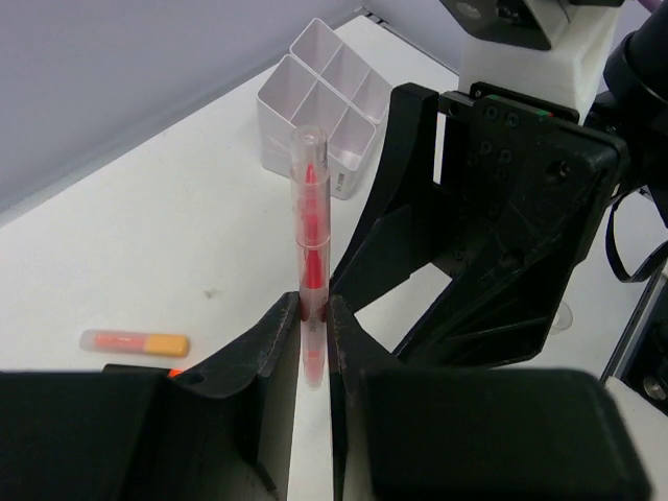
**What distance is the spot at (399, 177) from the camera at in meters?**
0.186

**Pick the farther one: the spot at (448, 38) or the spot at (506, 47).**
spot at (448, 38)

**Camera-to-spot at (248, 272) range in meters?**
0.531

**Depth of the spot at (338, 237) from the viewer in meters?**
0.573

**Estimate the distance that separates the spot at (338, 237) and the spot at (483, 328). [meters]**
0.409

